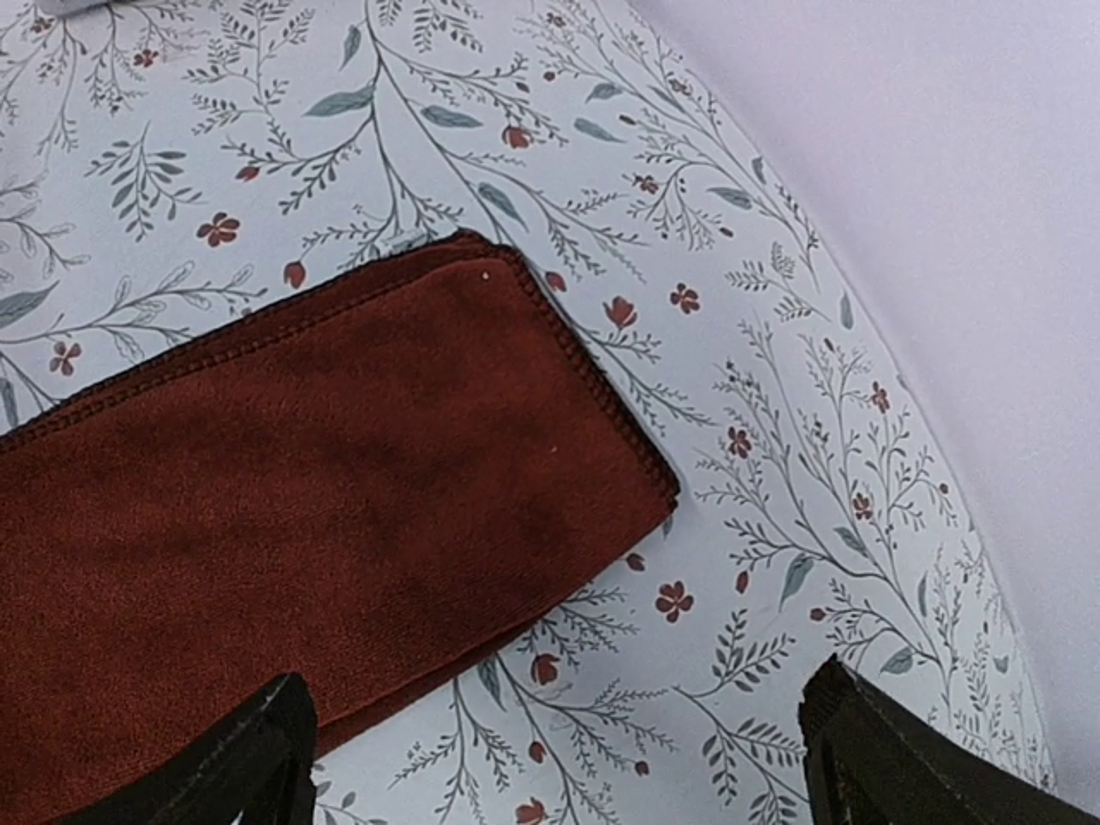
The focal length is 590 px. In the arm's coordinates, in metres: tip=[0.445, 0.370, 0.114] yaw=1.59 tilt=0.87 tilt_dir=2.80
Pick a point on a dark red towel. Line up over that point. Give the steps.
Dark red towel: pixel (349, 488)
Spot straight below the gripper: (451, 670)
Error right in the picture ≈ -0.034 m
Error up in the picture ≈ 0.057 m
Picture right, in the arm's axes = (cos(yaw), sin(yaw)) = (cos(1.59), sin(1.59)) = (-0.019, 1.000)
Picture up, in the arm's axes = (-sin(yaw), cos(yaw)) = (-1.000, -0.019)
Move = error right × picture right + error up × picture up = -0.034 × (-0.019, 1.000) + 0.057 × (-1.000, -0.019) = (-0.056, -0.035) m
Goal = tip + move = (0.445, 0.370) + (-0.056, -0.035) = (0.389, 0.335) m
Length of the move = √((-0.056)² + (-0.035)²) = 0.066 m
Already lined up (within 0.02 m)? 0.066 ≥ 0.02, so no
